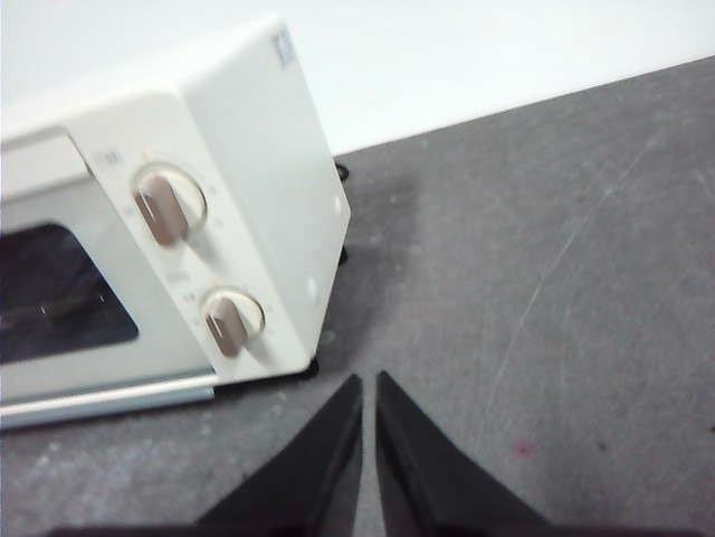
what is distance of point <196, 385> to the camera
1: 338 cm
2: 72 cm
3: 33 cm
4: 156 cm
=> 3
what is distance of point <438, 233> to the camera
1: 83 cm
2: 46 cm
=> 2
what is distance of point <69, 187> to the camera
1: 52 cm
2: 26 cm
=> 2
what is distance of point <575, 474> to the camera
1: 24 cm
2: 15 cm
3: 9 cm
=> 1
